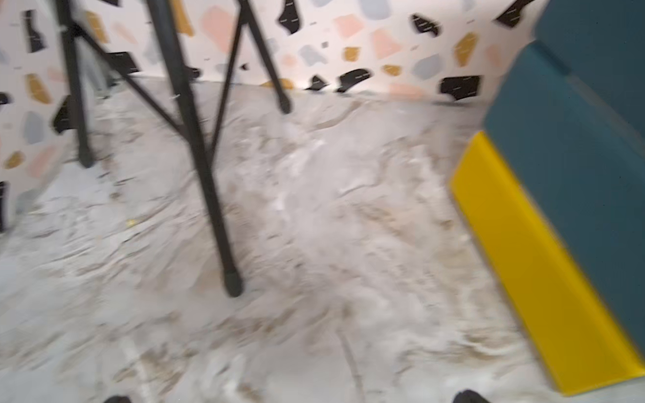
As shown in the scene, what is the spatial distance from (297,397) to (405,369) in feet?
0.281

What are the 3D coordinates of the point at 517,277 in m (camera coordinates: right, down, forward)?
(0.157, 0.059, 0.280)

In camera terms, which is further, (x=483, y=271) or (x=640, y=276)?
(x=483, y=271)

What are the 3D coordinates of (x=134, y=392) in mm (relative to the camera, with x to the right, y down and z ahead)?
(-141, 133, 224)

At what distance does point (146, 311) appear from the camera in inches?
10.26

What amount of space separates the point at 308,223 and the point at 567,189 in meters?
0.202

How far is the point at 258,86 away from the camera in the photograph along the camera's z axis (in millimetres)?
464

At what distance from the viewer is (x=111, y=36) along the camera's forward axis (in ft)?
1.456

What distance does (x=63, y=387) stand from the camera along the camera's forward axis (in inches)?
8.69

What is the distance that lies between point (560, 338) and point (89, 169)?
46.3 cm

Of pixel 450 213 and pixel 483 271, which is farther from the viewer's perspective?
pixel 450 213

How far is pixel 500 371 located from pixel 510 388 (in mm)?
12

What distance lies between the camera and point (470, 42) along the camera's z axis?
1.422 ft

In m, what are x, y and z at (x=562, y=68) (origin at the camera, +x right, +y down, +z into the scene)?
(0.156, -0.081, 0.237)

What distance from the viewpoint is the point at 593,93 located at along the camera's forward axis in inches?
8.45

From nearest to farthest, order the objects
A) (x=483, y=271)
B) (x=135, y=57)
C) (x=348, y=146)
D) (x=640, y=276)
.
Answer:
1. (x=640, y=276)
2. (x=483, y=271)
3. (x=348, y=146)
4. (x=135, y=57)

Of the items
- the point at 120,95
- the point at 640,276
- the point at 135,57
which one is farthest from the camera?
the point at 135,57

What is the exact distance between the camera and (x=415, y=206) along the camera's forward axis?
1.161 ft

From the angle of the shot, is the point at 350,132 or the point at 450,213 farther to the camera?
the point at 350,132

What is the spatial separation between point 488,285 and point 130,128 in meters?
0.428

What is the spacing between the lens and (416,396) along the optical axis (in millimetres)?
243

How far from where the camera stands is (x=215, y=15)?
421 millimetres

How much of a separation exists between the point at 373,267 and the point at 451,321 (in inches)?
2.95
